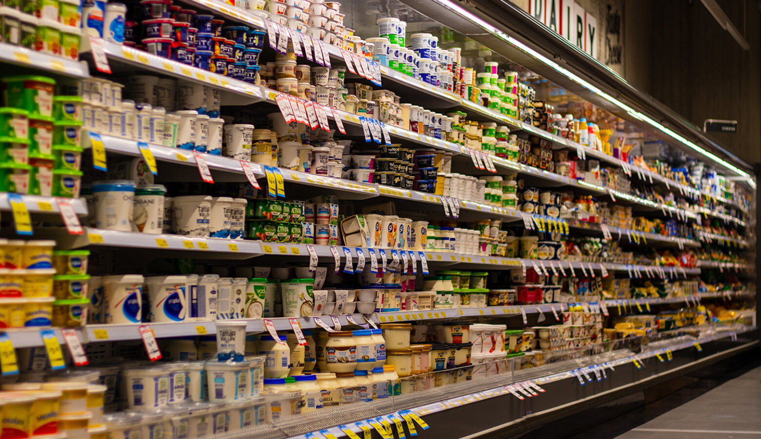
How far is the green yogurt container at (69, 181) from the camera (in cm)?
228.5
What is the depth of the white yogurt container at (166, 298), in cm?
269.3
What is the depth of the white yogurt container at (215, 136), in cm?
294.3
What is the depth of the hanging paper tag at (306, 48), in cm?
335.5
